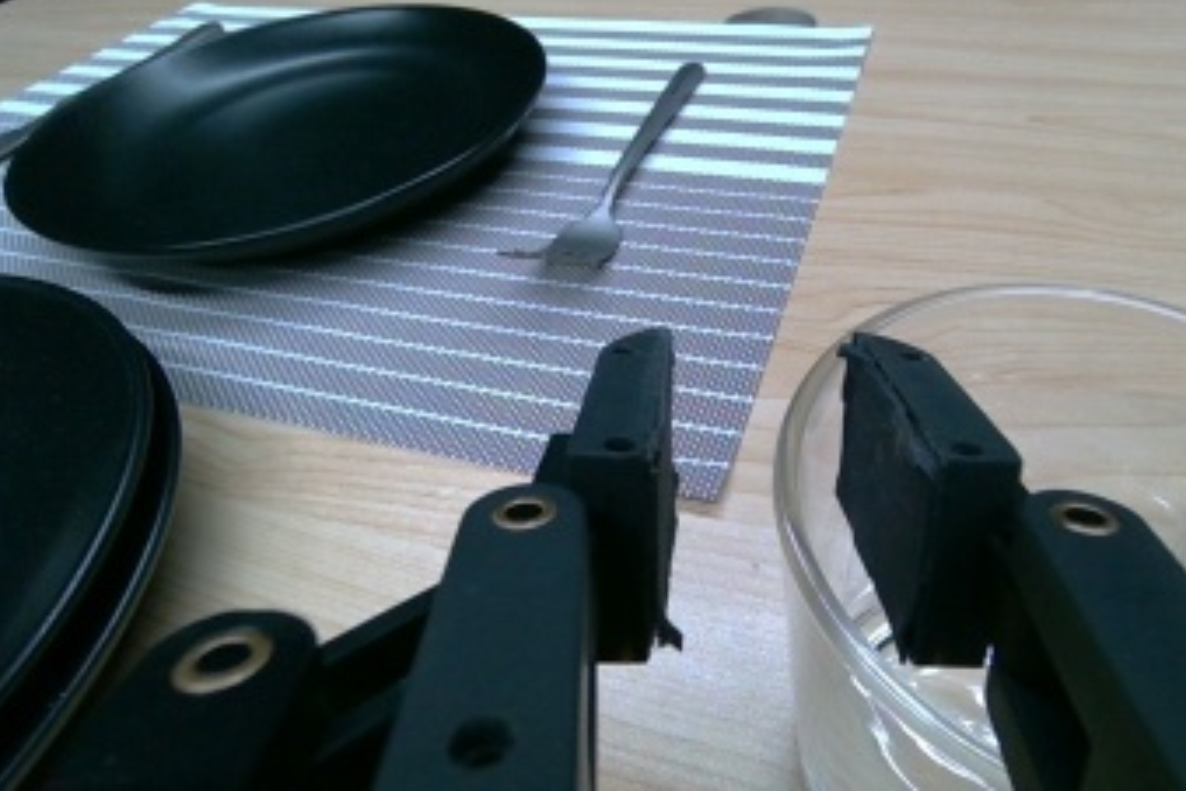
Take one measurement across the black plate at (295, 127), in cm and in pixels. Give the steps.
Real size: about 19.9 cm
Opposite edges: (19, 218), (544, 56)
Size in the image = sqrt((544 - 19)^2 + (218 - 56)^2) = 549 px
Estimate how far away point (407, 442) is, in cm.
21.1
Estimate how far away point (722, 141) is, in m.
0.315
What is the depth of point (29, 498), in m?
0.182
